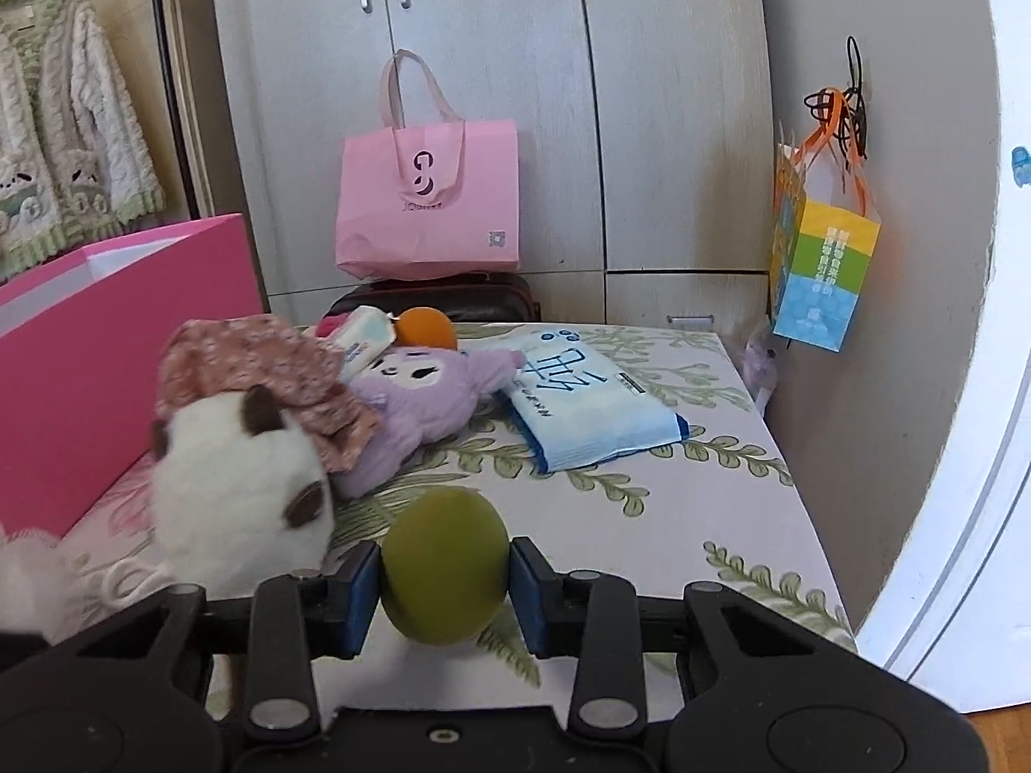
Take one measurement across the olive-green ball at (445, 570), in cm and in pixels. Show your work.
Actual span ≈ 3.9 cm
Edges: (445, 487), (445, 644)
Span in pixels = 644 - 487 = 157 px
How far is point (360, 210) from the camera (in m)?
0.892
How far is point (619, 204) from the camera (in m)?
0.925
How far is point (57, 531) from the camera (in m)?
0.239
